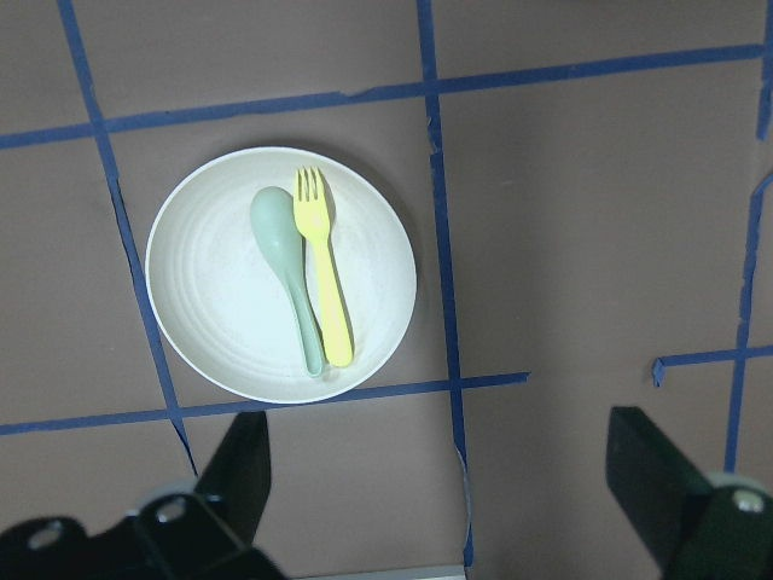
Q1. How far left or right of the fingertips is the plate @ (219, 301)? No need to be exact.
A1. 0.16 meters left

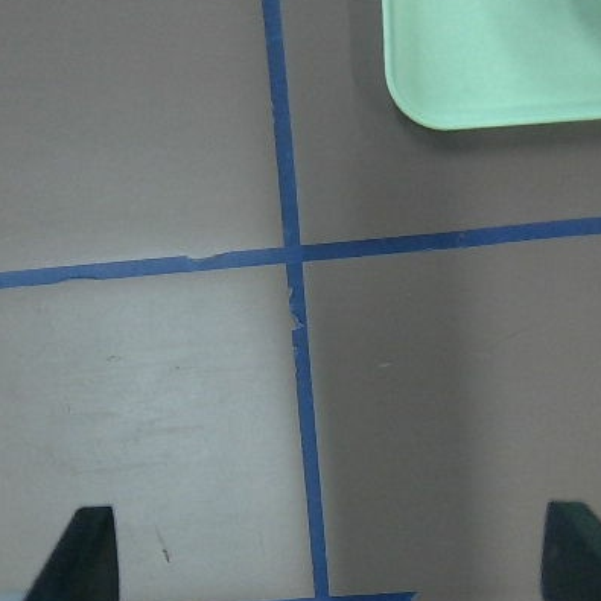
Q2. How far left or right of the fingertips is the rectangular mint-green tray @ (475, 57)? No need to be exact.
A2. 0.09 meters right

